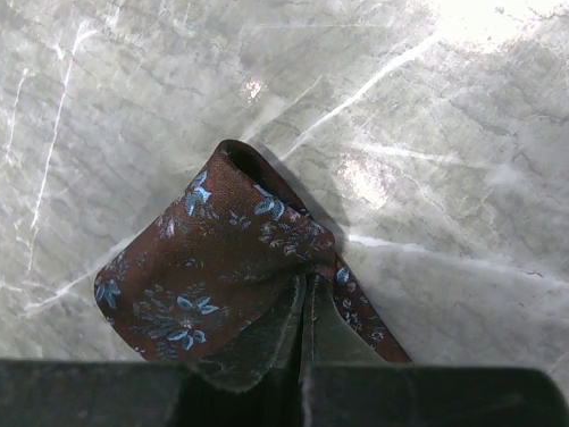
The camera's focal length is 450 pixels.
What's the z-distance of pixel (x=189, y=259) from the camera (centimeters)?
14.4

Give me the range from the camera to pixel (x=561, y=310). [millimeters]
119

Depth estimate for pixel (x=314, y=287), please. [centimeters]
13.1

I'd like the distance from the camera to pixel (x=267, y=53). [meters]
0.140

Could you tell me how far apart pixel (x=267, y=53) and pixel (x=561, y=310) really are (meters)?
0.116

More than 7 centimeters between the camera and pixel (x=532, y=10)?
Yes

